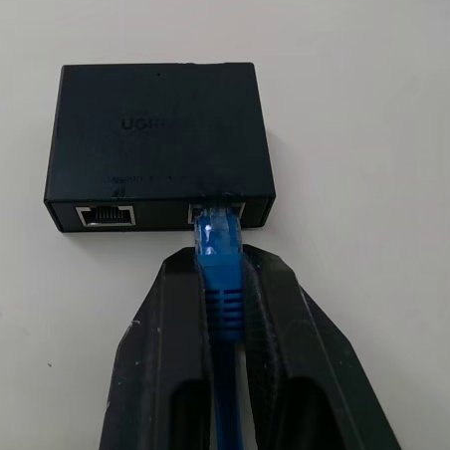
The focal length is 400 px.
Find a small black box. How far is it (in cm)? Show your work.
Pixel: (156, 143)
Edges: (51, 149), (265, 144)
Apparent size = sqrt((265 - 51)**2 + (149 - 144)**2) = 214 px
Real size ~ 5.4 cm
Depth = focal length * real size / apparent size = 400 * 5.4 / 214 = 10.1 cm
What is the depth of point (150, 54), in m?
0.153
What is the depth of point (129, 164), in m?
0.097
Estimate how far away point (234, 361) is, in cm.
8.3
